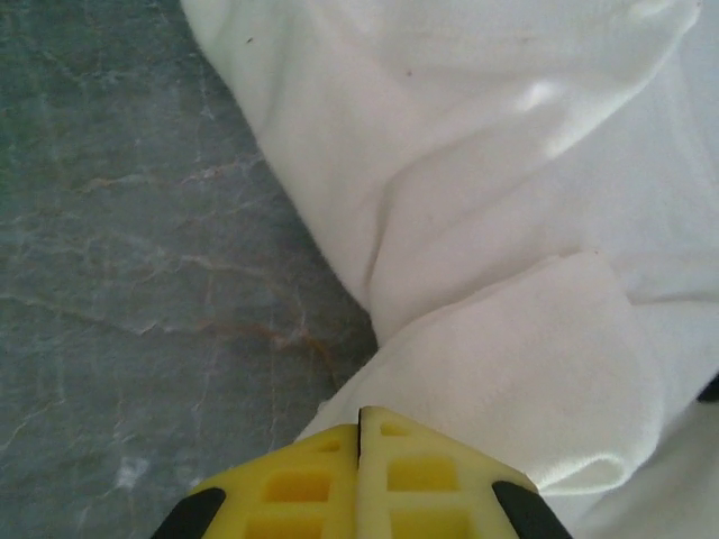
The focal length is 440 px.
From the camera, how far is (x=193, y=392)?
13.1 centimetres

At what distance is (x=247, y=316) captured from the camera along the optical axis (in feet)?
0.429

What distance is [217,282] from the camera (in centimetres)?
12.9

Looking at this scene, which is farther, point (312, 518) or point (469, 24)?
point (469, 24)

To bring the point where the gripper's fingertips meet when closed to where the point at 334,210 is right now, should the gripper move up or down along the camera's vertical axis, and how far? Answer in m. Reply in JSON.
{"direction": "up", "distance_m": 0.052}

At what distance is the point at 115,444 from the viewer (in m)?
0.130

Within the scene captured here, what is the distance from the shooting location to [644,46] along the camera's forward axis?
0.405 feet

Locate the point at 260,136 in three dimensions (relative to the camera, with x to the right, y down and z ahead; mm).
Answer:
(-27, -38, 126)

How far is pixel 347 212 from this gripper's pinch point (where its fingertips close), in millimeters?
59

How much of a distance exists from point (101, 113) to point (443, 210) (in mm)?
99

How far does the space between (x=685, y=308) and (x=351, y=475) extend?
11.6 cm

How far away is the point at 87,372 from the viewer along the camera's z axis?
0.128 metres

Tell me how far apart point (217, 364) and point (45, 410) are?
5.1 centimetres

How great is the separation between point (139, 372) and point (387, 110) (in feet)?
0.339

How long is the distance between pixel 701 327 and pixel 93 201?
177 millimetres

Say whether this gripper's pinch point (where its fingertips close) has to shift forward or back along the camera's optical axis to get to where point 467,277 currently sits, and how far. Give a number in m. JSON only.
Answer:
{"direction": "forward", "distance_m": 0.025}

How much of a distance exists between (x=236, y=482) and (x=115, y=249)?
0.288ft

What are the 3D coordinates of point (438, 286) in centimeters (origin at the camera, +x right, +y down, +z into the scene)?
(2.3, 0.4, 11.8)

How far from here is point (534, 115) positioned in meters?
0.121

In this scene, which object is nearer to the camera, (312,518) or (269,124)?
(312,518)

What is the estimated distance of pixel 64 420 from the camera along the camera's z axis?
129 millimetres

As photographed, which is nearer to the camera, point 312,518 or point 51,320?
point 312,518

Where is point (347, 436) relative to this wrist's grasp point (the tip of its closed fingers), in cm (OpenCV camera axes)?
(-0.2, -0.5, -1.4)

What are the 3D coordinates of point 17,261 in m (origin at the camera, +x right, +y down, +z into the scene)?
(-0.096, -0.003, 0.124)

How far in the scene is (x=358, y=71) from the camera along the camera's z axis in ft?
0.392
